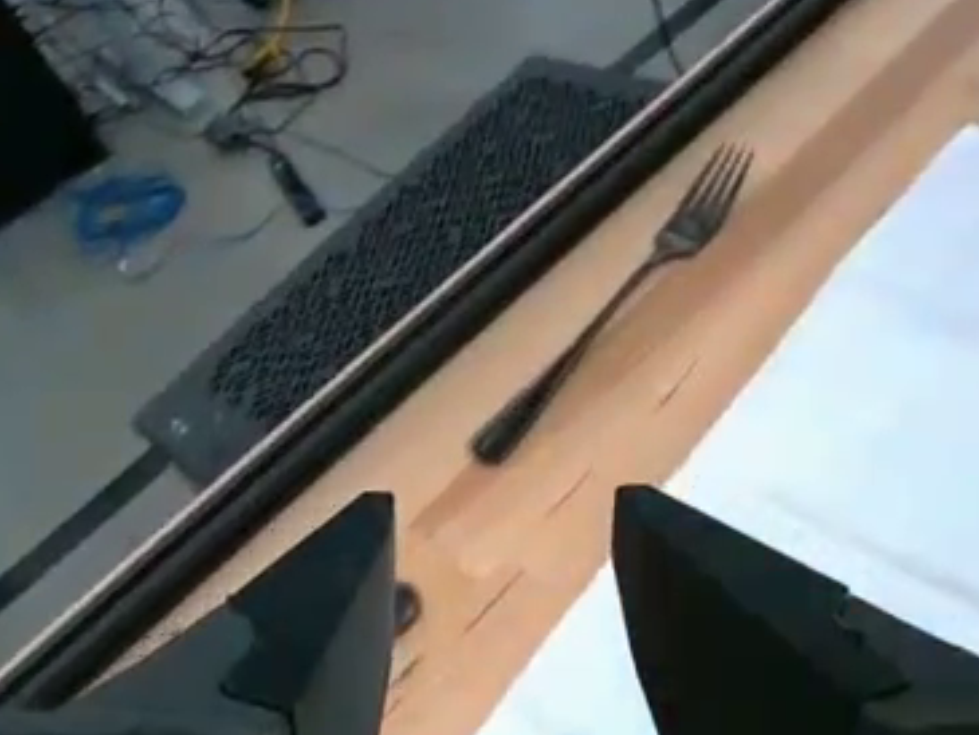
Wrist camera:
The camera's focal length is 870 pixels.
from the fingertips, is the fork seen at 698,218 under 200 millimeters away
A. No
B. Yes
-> A
